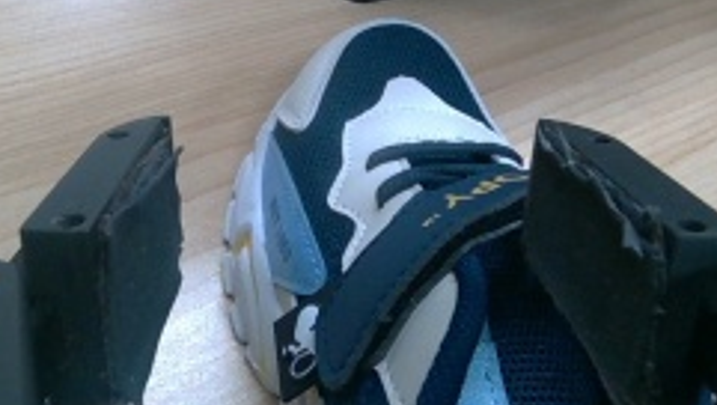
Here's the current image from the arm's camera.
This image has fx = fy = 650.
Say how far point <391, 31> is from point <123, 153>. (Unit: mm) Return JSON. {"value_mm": 136}
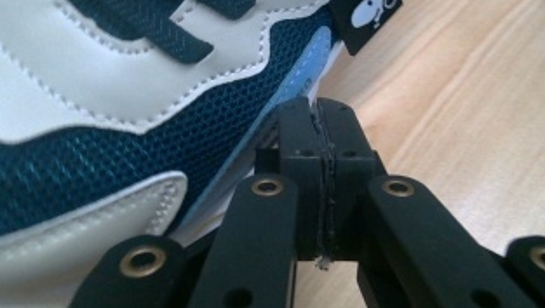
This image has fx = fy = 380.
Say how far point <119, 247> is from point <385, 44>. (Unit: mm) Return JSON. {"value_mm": 142}
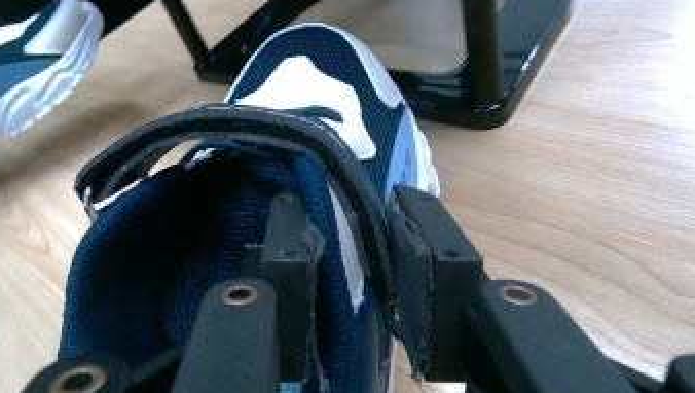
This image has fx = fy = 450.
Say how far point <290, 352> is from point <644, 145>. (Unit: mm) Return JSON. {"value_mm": 206}
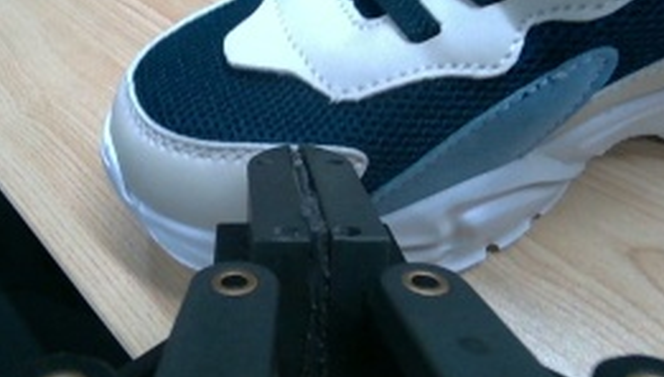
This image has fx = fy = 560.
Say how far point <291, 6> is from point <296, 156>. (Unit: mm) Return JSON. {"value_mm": 46}
